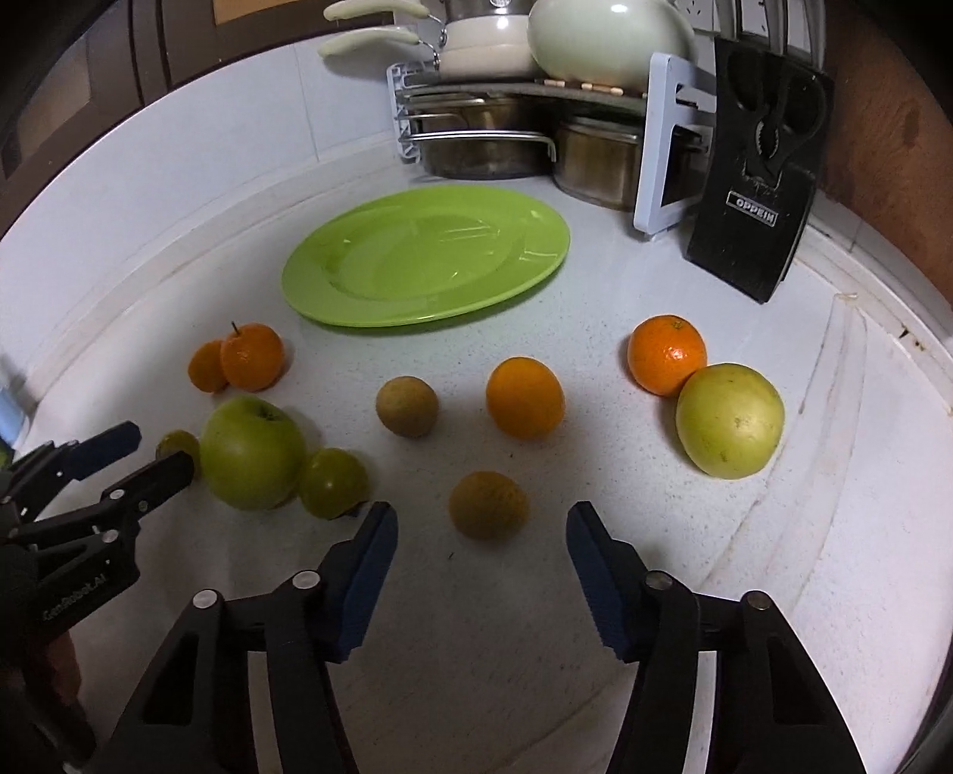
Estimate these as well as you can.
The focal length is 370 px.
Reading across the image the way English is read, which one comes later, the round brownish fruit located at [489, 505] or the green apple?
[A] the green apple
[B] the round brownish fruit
B
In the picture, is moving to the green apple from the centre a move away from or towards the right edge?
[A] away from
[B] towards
A
